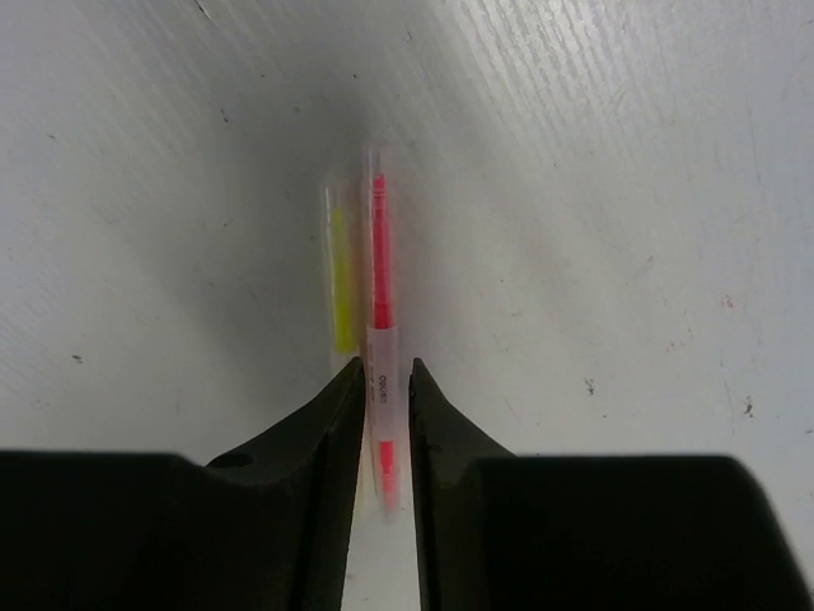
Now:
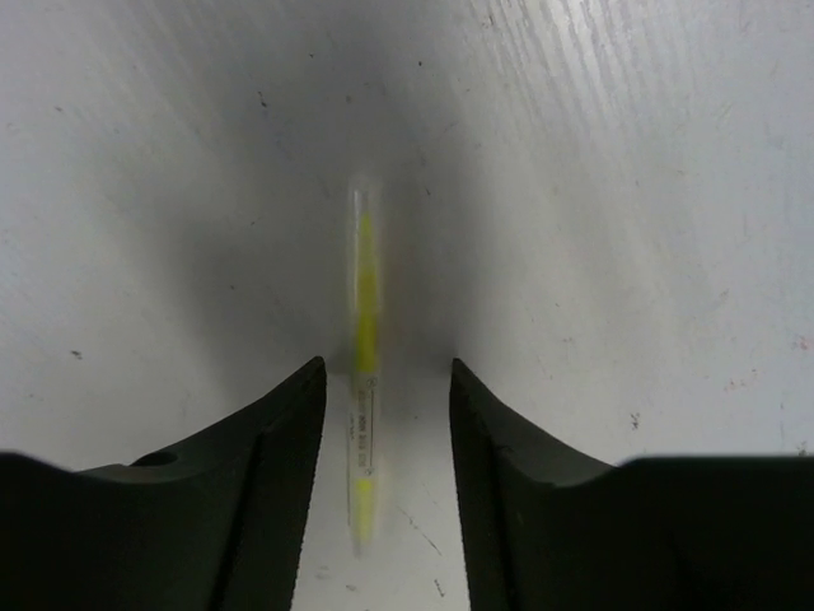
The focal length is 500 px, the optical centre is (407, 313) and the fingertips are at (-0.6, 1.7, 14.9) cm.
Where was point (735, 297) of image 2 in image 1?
[660, 262]
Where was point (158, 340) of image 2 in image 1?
[150, 339]
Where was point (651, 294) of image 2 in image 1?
[585, 265]
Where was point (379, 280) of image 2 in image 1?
[347, 270]
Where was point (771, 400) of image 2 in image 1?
[710, 358]
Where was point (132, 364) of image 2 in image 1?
[128, 364]
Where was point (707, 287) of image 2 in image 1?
[633, 254]
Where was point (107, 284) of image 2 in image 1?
[101, 290]
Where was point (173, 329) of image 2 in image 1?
[163, 327]
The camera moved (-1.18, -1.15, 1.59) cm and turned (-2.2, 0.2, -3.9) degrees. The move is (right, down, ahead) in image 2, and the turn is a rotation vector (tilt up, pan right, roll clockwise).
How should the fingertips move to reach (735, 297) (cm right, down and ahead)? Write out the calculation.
Same point in image 1: (660, 262)
Lens distortion: small
Without the rotation = (660, 262) rotated by (2.2, -0.2, 3.9) degrees = (662, 260)
Shift in x = 662 − 735 = -73 px
Pixels from centre = 662 − 407 = 255 px
Depth = (focal length × move right − pixels from centre × move ahead) / shift = (500 × (-1.18) − 255 × 1.59) / (-73) = (-590 − 405.45) / (-73) = -995.45 / (-73) = 13.6 cm
Right of the camera ≈ 9.1 cm
Down from the camera ≈ -0.4 cm
From the fingertips = (right, down, depth) − fingertips = (9.1, -0.4, 13.6) − (-0.6, 1.7, 14.9) = (9.7, -2.1, -1.3) cm
Between the fingers? no
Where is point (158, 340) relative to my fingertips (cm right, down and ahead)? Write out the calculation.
Same point in image 1: (150, 339)
Lens distortion: small
Without the rotation = (150, 339) rotated by (2.2, -0.2, 3.9) degrees = (147, 302)
Shift in y = 302 − 340 = -38 px
Pixels from centre = 302 − 313 = -11 px
Depth = (focal length × move down − pixels from centre × move ahead) / shift = (500 × (-1.15) − (-11) × 1.59) / (-38) = (-575 − (-17.49)) / (-38) = -557.51 / (-38) = 14.7 cm
Right of the camera = (x − centre x) × depth / focal length = (158 − 407) × 14.7 / 500 = -7.3 cm
Down from the camera = (y − centre y) × depth / focal length = (340 − 313) × 14.7 / 500 = 0.8 cm
From the fingertips = (right, down, depth) − fingertips = (-7.3, 0.8, 14.7) − (-0.6, 1.7, 14.9) = (-6.7, -0.9, -0.2) cm
Between the fingers? no
